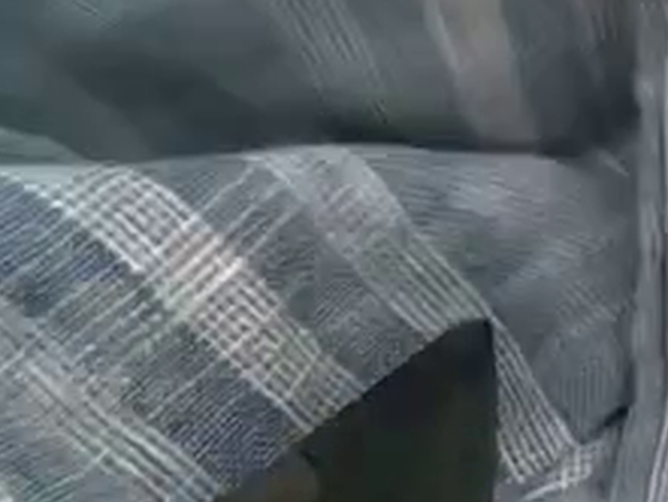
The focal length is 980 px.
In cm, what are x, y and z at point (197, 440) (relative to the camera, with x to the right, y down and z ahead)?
(-1.4, 2.1, 11.4)

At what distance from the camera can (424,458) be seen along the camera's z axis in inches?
2.89

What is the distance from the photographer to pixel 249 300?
0.114 metres

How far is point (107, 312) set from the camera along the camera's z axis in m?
0.114

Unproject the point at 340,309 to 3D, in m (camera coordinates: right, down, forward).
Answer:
(0.001, 0.007, 0.114)

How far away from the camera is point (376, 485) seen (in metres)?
0.069

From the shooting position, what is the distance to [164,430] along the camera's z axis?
11.5 cm

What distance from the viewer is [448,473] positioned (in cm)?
7.8

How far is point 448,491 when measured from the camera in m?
0.079

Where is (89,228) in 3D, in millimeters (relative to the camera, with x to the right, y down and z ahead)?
(-25, -3, 114)

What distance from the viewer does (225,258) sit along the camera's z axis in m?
0.114

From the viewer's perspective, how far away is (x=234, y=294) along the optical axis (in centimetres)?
11.4
